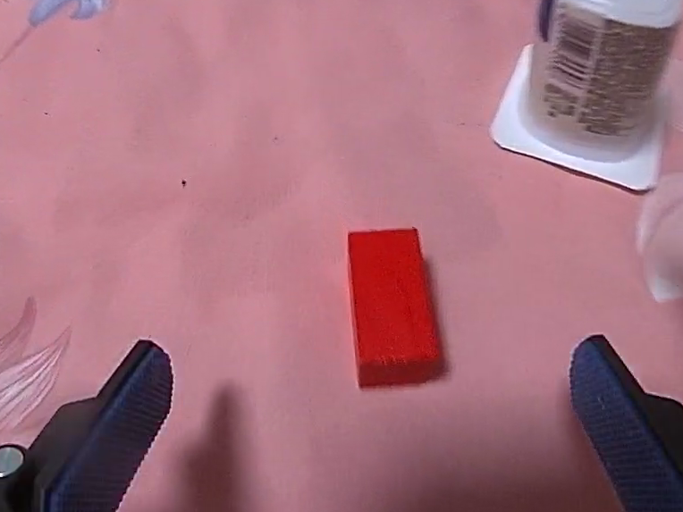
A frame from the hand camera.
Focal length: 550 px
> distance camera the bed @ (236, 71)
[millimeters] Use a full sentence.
Looking through the camera, the bed @ (236, 71) is about 195 millimeters away.
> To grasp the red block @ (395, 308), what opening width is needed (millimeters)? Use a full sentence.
Measured across, the red block @ (395, 308) comes to 21 millimeters.
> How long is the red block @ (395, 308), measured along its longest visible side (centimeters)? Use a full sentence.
Physically, the red block @ (395, 308) is about 4.2 centimeters in length.
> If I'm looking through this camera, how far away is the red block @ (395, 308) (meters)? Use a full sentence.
From where the picture was taken, the red block @ (395, 308) is about 0.138 meters away.
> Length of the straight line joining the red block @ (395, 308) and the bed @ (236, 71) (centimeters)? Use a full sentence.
A string stretched from the red block @ (395, 308) to the bed @ (236, 71) would measure 11.0 centimeters.
